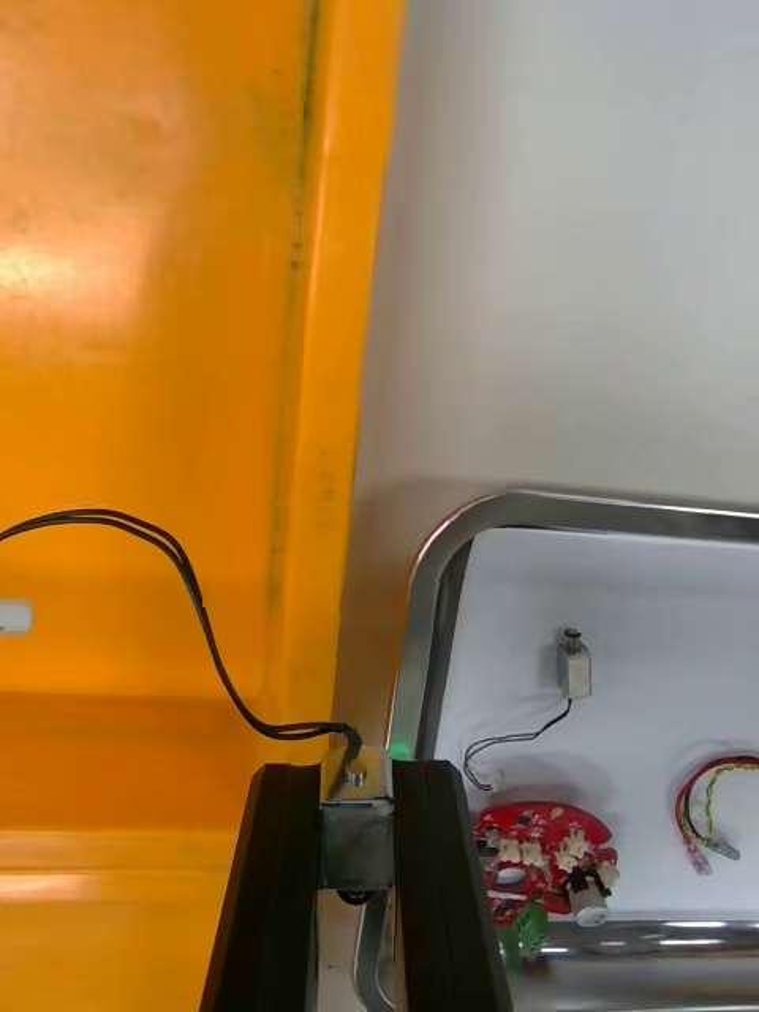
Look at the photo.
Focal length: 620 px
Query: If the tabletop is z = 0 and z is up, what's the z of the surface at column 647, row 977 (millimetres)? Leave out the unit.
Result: 15
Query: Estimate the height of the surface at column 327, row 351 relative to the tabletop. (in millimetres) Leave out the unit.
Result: 68
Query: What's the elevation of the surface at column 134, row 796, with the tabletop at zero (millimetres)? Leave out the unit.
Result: 53
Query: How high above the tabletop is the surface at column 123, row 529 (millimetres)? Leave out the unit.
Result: 0
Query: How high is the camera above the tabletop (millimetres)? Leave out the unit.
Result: 231
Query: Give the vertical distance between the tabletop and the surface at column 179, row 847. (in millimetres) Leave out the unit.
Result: 67
